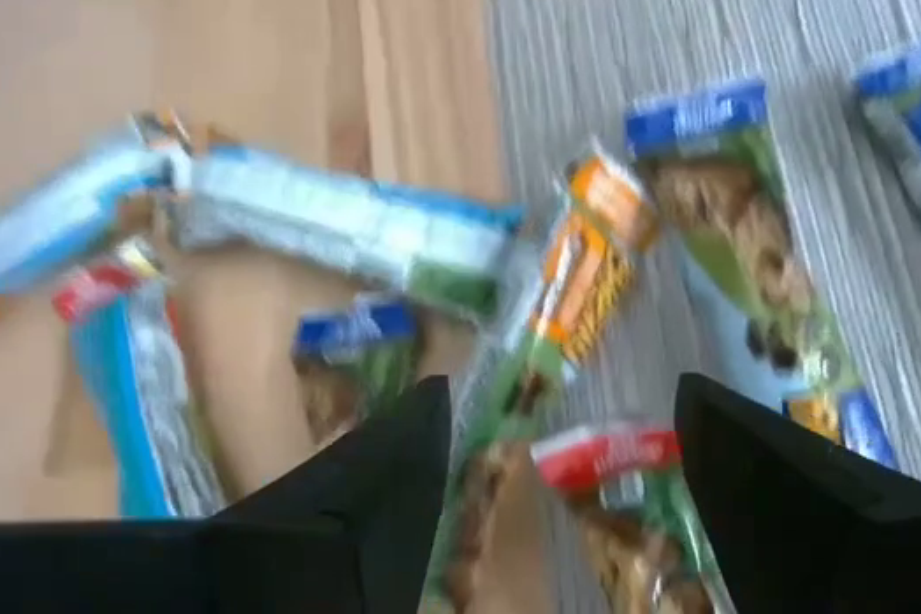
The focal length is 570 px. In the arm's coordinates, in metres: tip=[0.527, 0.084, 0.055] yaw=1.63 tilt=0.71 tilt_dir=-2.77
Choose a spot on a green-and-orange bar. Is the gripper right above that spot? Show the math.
Green-and-orange bar: pixel (543, 324)
Going straight down, the gripper lands at: (594, 418)
Gap right in the image ≈ -0.011 m
Gap up in the image ≈ 0.023 m
Image right, in the arm's axes = (cos(yaw), sin(yaw)) = (cos(1.63), sin(1.63)) = (-0.059, 0.998)
Image up, in the arm's axes = (-sin(yaw), cos(yaw)) = (-0.998, -0.059)
Move = gap right × image right + gap up × image up = -0.011 × (-0.059, 0.998) + 0.023 × (-0.998, -0.059) = (-0.022, -0.012) m
New position = tip + move = (0.527, 0.084) + (-0.022, -0.012) = (0.505, 0.072) m
Length of the move = √((-0.022)² + (-0.012)²) = 0.025 m
Lined up (within 0.02 m)? 0.025 ≥ 0.02, so no
